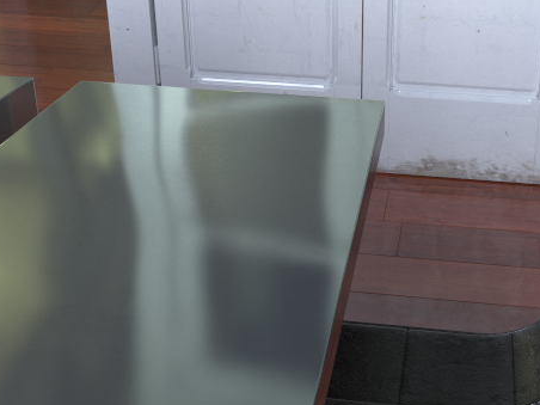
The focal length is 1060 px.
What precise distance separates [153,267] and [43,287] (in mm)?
123

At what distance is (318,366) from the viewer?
108cm

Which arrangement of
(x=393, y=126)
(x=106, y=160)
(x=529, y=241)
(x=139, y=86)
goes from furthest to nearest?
(x=393, y=126) → (x=529, y=241) → (x=139, y=86) → (x=106, y=160)

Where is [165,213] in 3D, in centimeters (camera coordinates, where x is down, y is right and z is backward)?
(1, -13, -133)

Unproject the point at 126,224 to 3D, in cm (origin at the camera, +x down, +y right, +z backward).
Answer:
(3, -17, -131)

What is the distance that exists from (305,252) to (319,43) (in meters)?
1.38

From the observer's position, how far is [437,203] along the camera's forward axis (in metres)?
2.57

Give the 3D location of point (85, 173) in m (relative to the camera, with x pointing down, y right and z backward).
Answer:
(-0.04, -0.24, -1.42)

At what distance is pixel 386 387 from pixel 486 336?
16 cm

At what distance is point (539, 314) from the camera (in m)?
2.19

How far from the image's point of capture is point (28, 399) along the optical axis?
3.45 ft

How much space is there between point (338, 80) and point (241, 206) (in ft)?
4.25

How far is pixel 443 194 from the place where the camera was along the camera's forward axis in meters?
2.60

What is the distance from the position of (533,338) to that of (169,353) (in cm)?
51

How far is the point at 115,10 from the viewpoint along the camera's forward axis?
2586mm

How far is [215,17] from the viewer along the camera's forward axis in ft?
8.43

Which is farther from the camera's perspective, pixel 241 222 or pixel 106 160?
pixel 106 160

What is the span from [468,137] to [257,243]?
1433mm

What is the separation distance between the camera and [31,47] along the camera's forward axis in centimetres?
345

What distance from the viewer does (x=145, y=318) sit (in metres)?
1.15

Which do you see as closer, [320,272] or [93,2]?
[320,272]

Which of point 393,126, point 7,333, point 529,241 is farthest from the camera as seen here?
point 393,126

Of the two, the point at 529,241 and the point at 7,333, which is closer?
the point at 7,333
